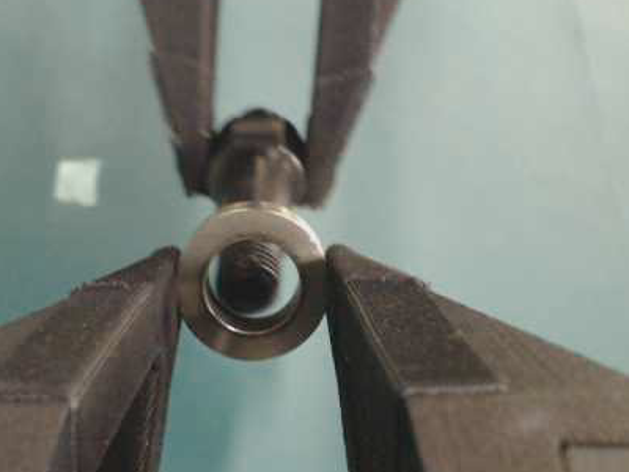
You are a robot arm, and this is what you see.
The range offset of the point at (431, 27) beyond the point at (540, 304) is 5cm.
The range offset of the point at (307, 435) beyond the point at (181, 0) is 9cm.
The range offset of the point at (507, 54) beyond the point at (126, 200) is 7cm.
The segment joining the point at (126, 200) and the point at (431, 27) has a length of 12cm.
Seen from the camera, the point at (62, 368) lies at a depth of 9cm.
